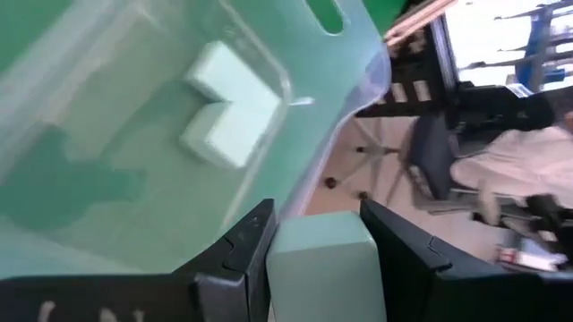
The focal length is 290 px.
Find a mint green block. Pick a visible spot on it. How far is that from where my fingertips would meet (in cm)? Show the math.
Where the fingertips would meet: at (315, 214), depth ~ 11.0 cm
Mint green block: at (323, 264), depth ~ 7.4 cm
Ahead = object depth - fingertip depth = 7.4 - 11.0 = -3.6 cm
Right of the fingertips ~ -0.1 cm
Down from the fingertips ~ 0.6 cm
Total distance = sqrt(ahead**2 + right**2 + down**2) = sqrt((-3.6)**2 + (-0.1)**2 + 0.6**2) = 3.7 cm
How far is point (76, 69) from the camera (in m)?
0.146
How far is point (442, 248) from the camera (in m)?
0.067
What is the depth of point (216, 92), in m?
0.177
